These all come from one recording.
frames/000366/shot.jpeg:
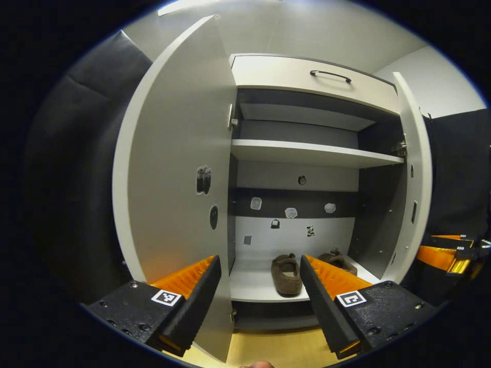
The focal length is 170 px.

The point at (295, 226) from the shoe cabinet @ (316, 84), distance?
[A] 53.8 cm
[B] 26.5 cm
A
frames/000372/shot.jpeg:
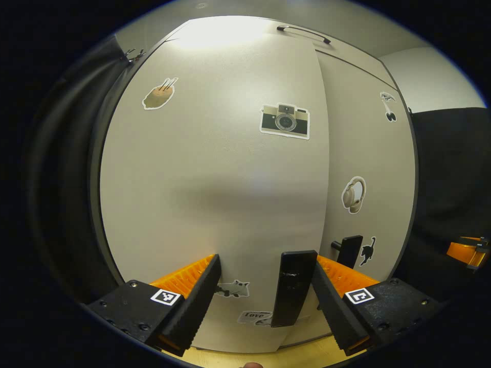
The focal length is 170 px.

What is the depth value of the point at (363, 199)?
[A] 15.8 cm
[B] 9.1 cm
A
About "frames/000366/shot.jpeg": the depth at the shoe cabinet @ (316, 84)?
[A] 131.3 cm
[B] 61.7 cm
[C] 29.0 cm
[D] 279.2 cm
C
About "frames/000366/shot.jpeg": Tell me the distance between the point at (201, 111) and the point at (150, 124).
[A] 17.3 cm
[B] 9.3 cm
B
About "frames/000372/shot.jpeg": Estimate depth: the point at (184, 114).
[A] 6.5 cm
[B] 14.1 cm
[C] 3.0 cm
B
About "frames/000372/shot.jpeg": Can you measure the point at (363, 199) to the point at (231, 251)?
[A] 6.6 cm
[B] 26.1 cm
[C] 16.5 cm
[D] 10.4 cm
C
